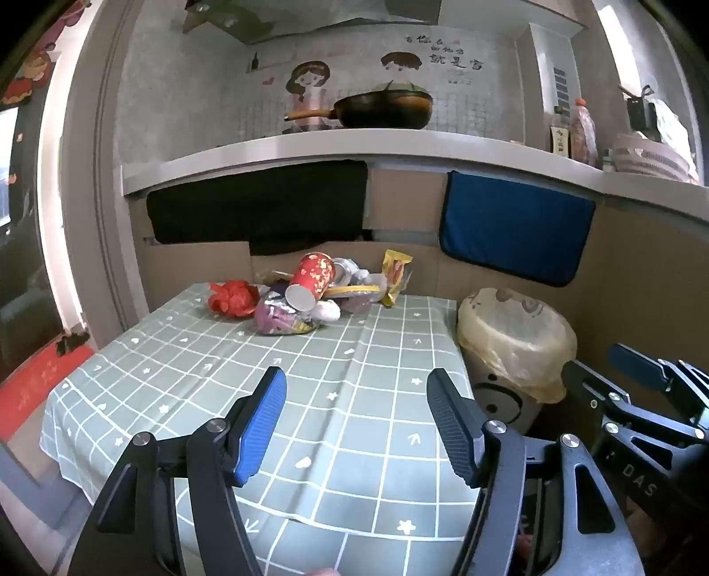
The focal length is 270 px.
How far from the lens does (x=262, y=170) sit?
1.755 ft

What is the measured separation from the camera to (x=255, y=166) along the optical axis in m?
0.545

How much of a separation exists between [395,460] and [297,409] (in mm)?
121

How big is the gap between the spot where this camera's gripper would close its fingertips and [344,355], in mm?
257

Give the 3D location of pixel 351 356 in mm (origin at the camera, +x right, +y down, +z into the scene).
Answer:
(-6, 80, 380)

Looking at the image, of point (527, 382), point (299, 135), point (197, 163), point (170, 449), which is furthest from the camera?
point (197, 163)

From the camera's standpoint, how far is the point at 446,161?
48.0cm

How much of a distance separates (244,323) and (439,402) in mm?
424

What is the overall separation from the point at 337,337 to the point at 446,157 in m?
0.388

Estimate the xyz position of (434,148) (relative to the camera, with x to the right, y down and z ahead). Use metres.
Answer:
(0.150, -0.285, 0.445)

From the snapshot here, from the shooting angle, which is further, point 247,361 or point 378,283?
point 378,283

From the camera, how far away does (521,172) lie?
1.470ft

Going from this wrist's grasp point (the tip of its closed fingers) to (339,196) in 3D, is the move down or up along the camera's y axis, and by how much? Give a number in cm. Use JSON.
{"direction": "up", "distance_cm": 24.3}

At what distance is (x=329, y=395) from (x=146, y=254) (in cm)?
79.9

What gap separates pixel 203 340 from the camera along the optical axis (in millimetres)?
395

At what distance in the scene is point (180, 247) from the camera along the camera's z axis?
25.76 inches

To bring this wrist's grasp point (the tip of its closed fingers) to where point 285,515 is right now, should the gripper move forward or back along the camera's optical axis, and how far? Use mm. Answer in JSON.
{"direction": "forward", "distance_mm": 28}

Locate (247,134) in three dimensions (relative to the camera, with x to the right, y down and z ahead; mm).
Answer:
(-494, -750, 1011)

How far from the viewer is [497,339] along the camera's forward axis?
0.382 metres

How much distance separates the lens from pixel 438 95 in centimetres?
82.9

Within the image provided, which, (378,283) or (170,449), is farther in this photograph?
(378,283)

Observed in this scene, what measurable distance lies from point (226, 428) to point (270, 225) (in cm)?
56.4

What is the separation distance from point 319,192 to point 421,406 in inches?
17.47

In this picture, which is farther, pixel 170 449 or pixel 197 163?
pixel 197 163

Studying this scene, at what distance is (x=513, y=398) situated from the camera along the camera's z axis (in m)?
0.384

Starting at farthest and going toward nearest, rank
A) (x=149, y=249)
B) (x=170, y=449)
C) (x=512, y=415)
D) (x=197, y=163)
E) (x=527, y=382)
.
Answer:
(x=149, y=249)
(x=197, y=163)
(x=512, y=415)
(x=527, y=382)
(x=170, y=449)

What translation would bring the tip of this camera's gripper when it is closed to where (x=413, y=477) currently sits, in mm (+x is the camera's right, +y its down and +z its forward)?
(51, 121, 66)
